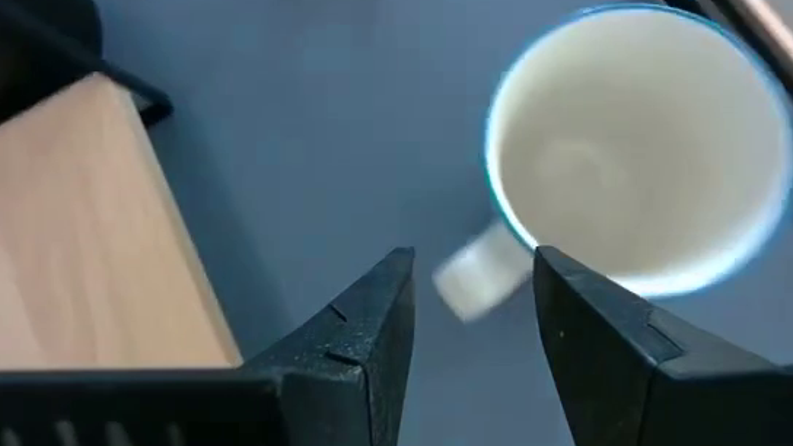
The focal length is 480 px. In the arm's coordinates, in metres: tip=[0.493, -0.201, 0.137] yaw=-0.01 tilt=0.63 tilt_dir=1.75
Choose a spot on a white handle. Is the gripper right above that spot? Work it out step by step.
White handle: at (483, 271)
Spot straight below the gripper: (496, 291)
Offset right in the picture ≈ -0.005 m
Offset up in the picture ≈ 0.007 m
Picture right, in the arm's axes = (cos(yaw), sin(yaw)) = (cos(-0.01), sin(-0.01)) = (1.000, -0.010)
Picture up, in the arm's axes = (-sin(yaw), cos(yaw)) = (0.010, 1.000)
Move = offset right × picture right + offset up × picture up = -0.005 × (1.000, -0.010) + 0.007 × (0.010, 1.000) = (-0.005, 0.007) m
Goal = tip + move = (0.493, -0.201) + (-0.005, 0.007) = (0.488, -0.194) m
Distance to move = √((-0.005)² + 0.007²) = 0.009 m
Lined up (within 0.02 m)? 0.009 < 0.02, so yes
